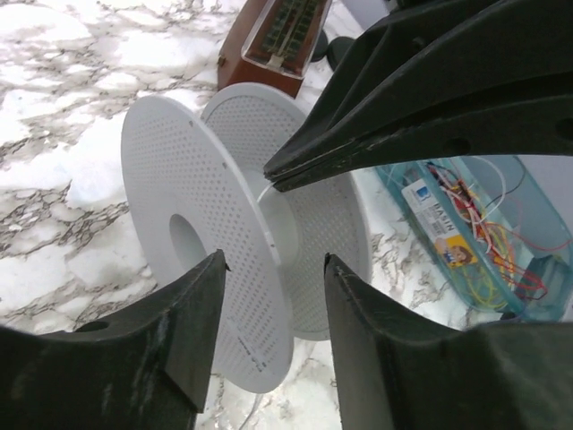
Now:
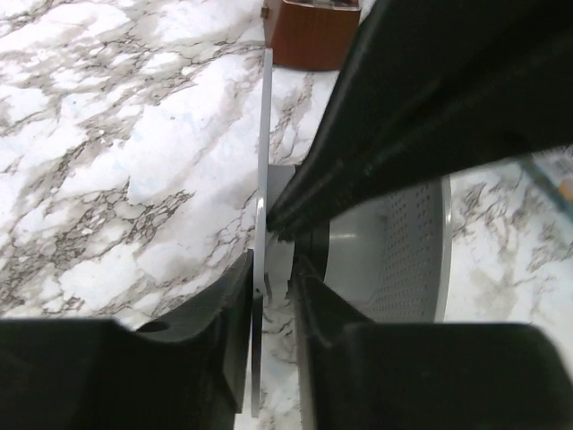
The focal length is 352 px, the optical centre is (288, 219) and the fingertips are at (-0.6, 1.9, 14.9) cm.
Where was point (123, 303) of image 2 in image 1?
[46, 304]
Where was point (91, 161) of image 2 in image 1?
[31, 159]
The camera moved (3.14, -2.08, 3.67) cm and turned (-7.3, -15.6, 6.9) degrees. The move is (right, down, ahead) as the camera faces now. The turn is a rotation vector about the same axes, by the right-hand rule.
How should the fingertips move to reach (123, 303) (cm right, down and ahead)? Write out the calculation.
Match in image 1: (46, 304)
Lens distortion: small
Corrected for the turn = (46, 304) rotated by (7.3, 15.6, -6.9) degrees = (178, 269)
Disparity in x = 178 − 123 = 55 px
Pixels from centre = 178 − 288 = -110 px
Depth = (focal length × move right − pixels from centre × move ahead) ÷ disparity = (352 × 3.14 − (-110) × 3.67) ÷ 55 = (1105.28 − (-403.7)) ÷ 55 = 1508.98 ÷ 55 = 27.4 cm
Right of the camera ≈ -13.1 cm
Down from the camera ≈ 6.6 cm
Offset = (right, down, depth) − fingertips = (-13.1, 6.6, 27.4) − (-0.6, 1.9, 14.9) = (-12.5, 4.7, 12.5) cm
Would closing now pinch that exact spot? no
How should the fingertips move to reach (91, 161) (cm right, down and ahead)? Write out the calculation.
Match in image 1: (31, 159)
Lens distortion: small
Corrected for the turn = (31, 159) rotated by (7.3, 15.6, -6.9) degrees = (145, 146)
Disparity in x = 145 − 91 = 54 px
Pixels from centre = 145 − 288 = -143 px
Depth = (focal length × move right − pixels from centre × move ahead) ÷ disparity = (352 × 3.14 − (-143) × 3.67) ÷ 54 = (1105.28 − (-524.81)) ÷ 54 = 1630.09 ÷ 54 = 30.2 cm
Right of the camera ≈ -17.1 cm
Down from the camera ≈ -5.0 cm
Offset = (right, down, depth) − fingertips = (-17.1, -5.0, 30.2) − (-0.6, 1.9, 14.9) = (-16.5, -6.9, 15.3) cm
Would closing now pinch that exact spot? no
